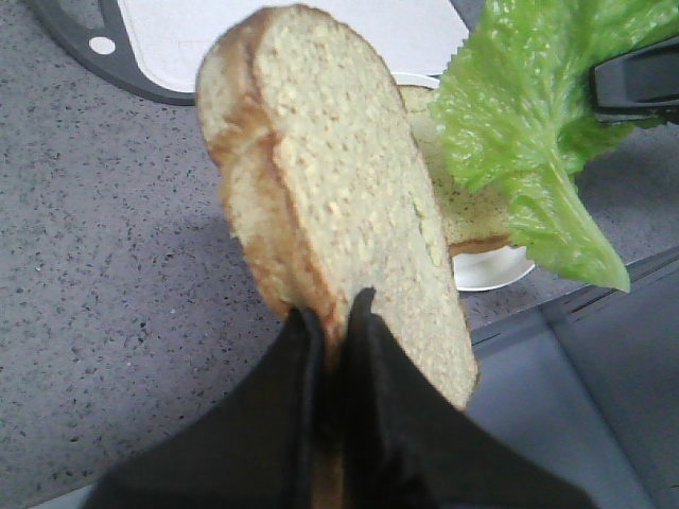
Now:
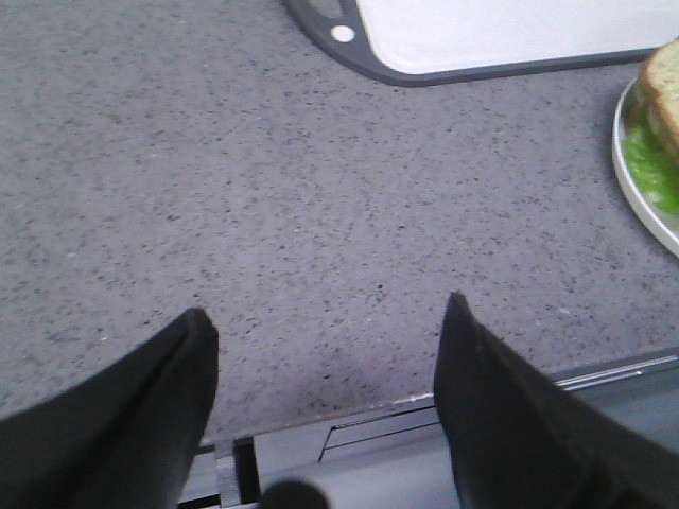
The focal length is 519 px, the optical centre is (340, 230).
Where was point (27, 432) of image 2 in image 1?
on the gripper
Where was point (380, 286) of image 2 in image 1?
[143, 325]
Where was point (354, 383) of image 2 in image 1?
[109, 440]
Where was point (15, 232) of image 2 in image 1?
out of view
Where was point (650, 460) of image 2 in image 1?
on the gripper
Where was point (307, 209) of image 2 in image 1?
[53, 243]
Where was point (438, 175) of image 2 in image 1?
[211, 198]
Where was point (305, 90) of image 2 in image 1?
[54, 105]
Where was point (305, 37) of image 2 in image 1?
[55, 46]
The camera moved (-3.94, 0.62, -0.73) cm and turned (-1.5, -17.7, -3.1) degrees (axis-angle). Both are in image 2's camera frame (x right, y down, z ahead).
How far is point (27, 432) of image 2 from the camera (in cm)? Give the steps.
In image 1: it moves with the camera, so can't triangulate
Estimated depth ≈ 6.8 cm
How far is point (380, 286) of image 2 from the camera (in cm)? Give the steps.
In image 1: (143, 325)
Lens distortion: small
Without the rotation = (143, 325) rotated by (1.5, 17.7, 3.1) degrees = (308, 299)
Parallax in x = 308 - 380 = -72 px
Pixels from centre = 308 - 340 = -32 px
Depth = (focal length × move right - pixels from centre × move ahead) / parallax = (519 × (-3.94) - (-32) × (-0.73)) / (-72) = (-2044.86 - 23.36) / (-72) = -2068.22 / (-72) = 28.7 cm
